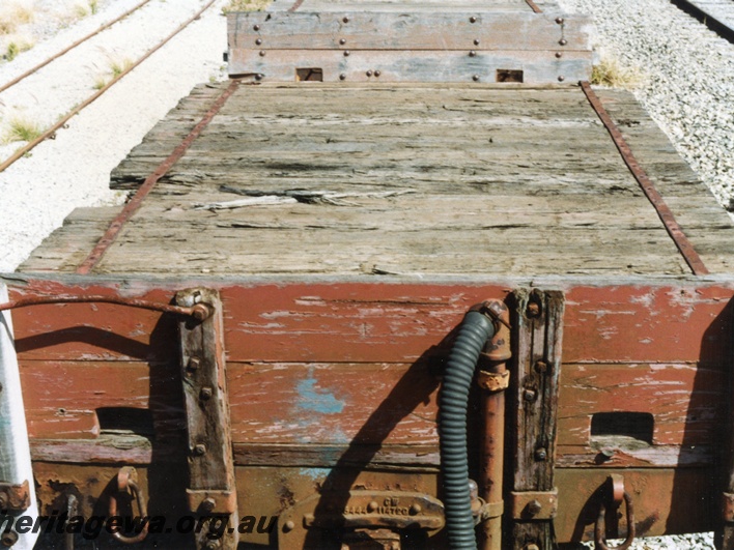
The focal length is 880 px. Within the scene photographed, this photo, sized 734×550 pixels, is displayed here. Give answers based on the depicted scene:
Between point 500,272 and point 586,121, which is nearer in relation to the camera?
point 500,272

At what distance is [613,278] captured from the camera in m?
2.46

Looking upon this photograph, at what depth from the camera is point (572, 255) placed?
9.02 ft

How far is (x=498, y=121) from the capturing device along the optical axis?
4053mm

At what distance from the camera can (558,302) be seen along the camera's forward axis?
7.96ft

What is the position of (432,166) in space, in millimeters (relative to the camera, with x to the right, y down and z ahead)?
(262, -433, 3526)

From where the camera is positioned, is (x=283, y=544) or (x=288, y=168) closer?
(x=283, y=544)

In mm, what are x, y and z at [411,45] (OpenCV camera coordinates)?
(272, -1420, 5464)

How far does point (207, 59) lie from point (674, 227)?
42.2 feet

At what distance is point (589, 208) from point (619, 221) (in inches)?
5.6

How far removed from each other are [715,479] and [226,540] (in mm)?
1488

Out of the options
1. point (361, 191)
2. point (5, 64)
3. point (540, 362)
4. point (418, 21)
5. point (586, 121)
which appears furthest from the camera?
point (5, 64)

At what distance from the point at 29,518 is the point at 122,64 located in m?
12.2

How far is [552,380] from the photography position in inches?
99.2

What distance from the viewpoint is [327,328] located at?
2539 millimetres

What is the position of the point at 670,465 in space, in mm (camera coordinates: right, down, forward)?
(904, 569, 2656)

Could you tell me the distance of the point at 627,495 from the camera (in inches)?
104

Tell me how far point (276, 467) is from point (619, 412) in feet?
3.46

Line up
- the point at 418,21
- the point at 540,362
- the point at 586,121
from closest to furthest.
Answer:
the point at 540,362
the point at 586,121
the point at 418,21

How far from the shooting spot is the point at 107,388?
8.58ft

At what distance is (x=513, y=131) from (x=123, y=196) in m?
6.05

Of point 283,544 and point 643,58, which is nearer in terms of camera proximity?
point 283,544

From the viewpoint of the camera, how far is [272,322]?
8.34 feet
